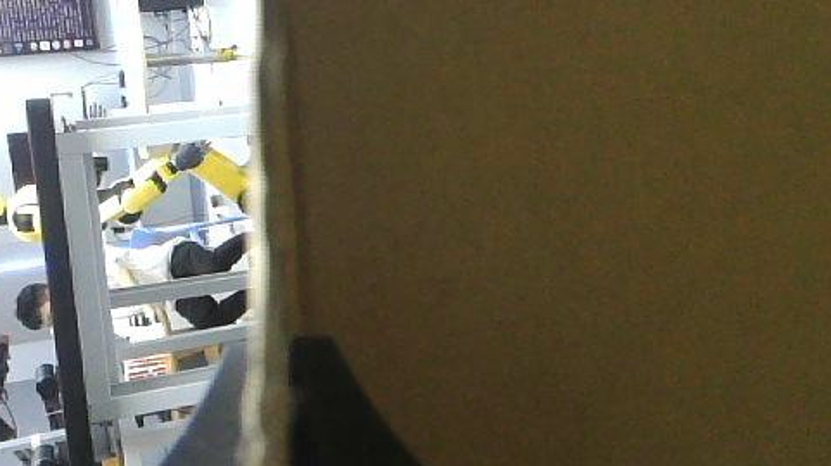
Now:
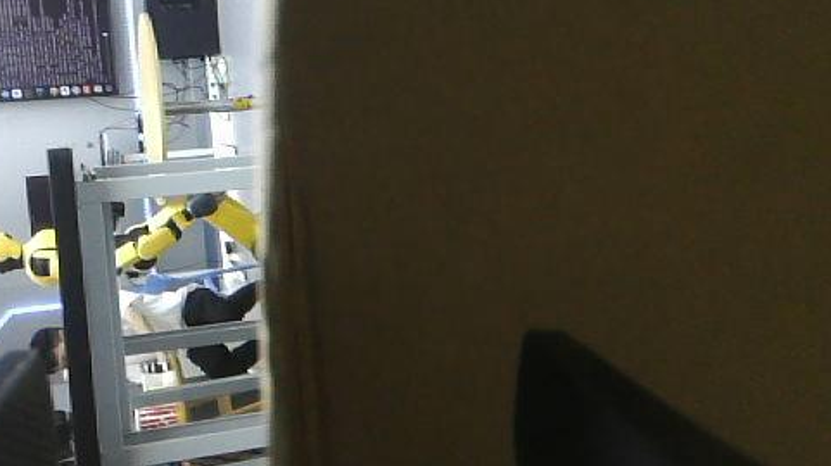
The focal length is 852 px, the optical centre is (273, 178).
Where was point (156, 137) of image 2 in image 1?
[138, 88]
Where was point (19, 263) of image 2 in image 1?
[3, 219]
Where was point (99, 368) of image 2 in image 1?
[84, 319]
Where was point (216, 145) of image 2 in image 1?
[200, 98]
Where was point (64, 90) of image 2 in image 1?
[44, 45]
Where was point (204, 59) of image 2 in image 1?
[186, 11]
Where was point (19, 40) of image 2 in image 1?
out of view
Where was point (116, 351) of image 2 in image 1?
[101, 302]
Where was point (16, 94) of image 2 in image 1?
out of view
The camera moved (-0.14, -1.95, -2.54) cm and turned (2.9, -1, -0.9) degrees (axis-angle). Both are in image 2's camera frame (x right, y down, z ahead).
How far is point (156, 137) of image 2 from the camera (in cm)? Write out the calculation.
Same point in image 1: (138, 88)
Lens distortion: small
Without the rotation = (138, 88) rotated by (-2.9, 1, 0.9) degrees = (155, 130)
Shift in y = 130 - 137 = -7 px, too small to triangulate
Depth by eye: about 404.7 cm
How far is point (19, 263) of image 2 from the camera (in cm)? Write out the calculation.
Same point in image 1: (3, 219)
Lens distortion: small
Without the rotation = (3, 219) rotated by (-2.9, 1, 0.9) degrees = (17, 258)
Shift in y = 258 - 263 = -5 px, too small to triangulate
Depth by eye: about 351.4 cm
